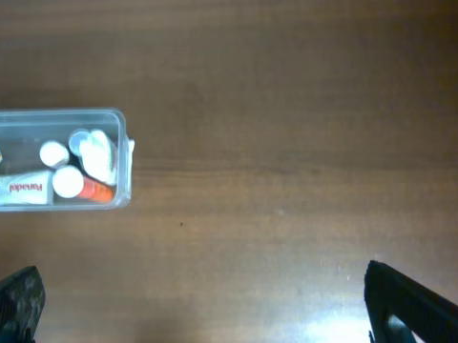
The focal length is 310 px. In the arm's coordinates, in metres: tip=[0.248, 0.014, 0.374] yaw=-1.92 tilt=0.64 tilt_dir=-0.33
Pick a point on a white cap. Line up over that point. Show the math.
White cap: at (68, 179)
Spot straight below the gripper: (197, 247)
Error right in the image ≈ -0.148 m
Error up in the image ≈ 0.078 m
Image right, in the arm's axes = (cos(yaw), sin(yaw)) = (cos(-1.92), sin(-1.92)) = (-0.342, -0.940)
Image up, in the arm's axes = (-sin(yaw), cos(yaw)) = (0.940, -0.342)
Move = error right * image right + error up * image up = -0.148 * (-0.342, -0.940) + 0.078 * (0.940, -0.342) = (0.124, 0.112) m
New position = tip + move = (0.248, 0.014) + (0.124, 0.112) = (0.372, 0.126) m
Length of the move = sqrt(0.124^2 + 0.112^2) = 0.167 m
Lined up to begin with (within 0.02 m)? 0.167 >= 0.02, so no
